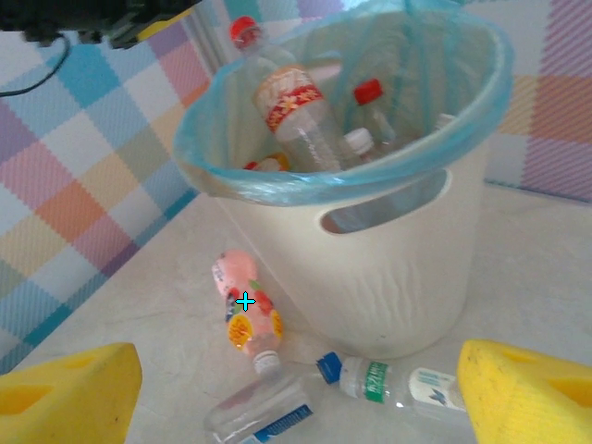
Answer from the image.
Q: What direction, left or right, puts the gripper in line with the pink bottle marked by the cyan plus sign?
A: left
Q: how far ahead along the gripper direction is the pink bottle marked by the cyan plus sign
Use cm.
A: 30.9
